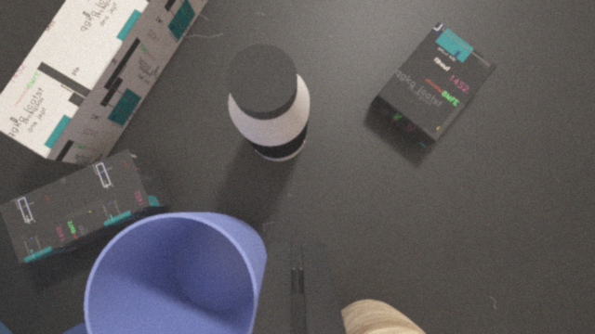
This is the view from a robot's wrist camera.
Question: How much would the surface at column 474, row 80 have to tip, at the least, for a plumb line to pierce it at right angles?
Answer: About 0°.

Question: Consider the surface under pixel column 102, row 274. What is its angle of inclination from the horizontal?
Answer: About 90°.

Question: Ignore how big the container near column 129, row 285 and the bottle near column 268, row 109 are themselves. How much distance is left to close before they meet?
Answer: About 4.4 cm.

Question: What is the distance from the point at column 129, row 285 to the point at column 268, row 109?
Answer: About 12.4 cm.

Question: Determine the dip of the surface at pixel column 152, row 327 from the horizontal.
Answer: About 88°.

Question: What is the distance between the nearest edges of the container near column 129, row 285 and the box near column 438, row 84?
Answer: About 12.5 cm.

